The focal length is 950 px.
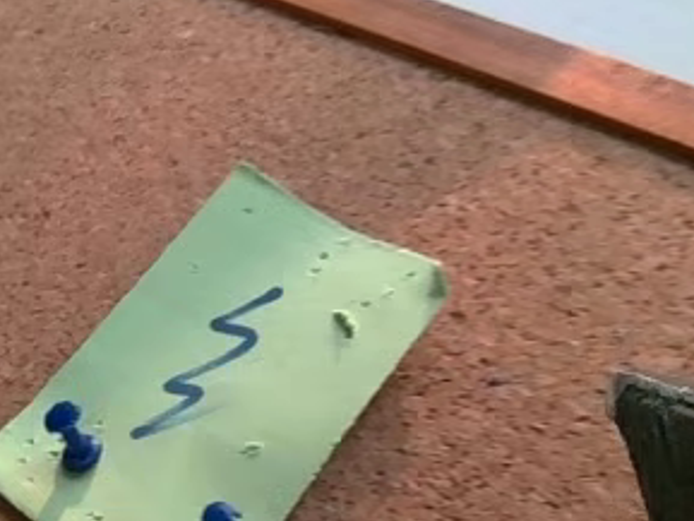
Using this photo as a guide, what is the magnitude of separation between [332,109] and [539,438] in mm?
92

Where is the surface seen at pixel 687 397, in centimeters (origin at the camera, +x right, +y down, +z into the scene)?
(3.1, 1.3, 9.4)

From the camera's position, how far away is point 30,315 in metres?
0.179

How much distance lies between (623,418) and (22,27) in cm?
19.4

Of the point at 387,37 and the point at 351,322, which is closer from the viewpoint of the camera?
the point at 351,322

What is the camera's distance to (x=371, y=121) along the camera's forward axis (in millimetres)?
214

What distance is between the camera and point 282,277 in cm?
18.4

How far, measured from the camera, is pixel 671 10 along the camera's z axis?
0.239 metres

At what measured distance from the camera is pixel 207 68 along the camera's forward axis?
0.748ft

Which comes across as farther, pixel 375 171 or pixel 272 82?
pixel 272 82

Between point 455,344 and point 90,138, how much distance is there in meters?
0.097

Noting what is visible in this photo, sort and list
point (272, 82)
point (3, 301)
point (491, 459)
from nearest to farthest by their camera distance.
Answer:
1. point (491, 459)
2. point (3, 301)
3. point (272, 82)

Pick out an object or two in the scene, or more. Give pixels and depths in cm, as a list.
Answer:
- green note (207, 387): 16.7 cm

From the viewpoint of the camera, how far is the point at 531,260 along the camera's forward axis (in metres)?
0.187

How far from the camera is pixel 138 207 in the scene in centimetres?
19.8

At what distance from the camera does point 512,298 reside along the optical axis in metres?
0.181

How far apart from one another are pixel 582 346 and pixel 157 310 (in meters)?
0.077

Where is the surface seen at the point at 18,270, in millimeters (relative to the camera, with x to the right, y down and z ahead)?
(-67, 2, 187)
